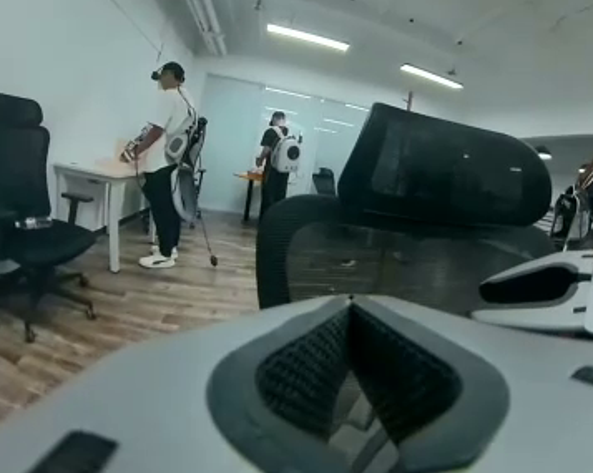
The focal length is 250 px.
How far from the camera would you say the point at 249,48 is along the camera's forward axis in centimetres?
356.1

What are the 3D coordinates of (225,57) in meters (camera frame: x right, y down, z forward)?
(-1.354, -2.950, 3.560)

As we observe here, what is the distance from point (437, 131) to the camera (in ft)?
0.992

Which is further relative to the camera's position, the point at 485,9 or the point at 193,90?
the point at 193,90

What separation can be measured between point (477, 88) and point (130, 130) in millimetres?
5953

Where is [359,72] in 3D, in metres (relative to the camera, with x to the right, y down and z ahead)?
(1.096, -3.037, 3.854)

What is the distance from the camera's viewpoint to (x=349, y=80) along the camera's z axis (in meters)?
3.890

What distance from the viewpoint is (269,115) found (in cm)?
393.3

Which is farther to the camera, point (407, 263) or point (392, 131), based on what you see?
point (407, 263)

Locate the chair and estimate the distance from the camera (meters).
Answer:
(445, 168), 0.299 meters

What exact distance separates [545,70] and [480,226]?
4.864 meters

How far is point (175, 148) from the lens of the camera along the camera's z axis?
1.839 m

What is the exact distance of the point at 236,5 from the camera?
116.08 inches

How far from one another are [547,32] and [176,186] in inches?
205.98

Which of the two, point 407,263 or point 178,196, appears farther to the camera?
point 178,196

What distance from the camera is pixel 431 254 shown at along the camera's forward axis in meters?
0.341

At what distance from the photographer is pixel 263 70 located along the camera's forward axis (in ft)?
12.155

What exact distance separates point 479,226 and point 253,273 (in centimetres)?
211.3
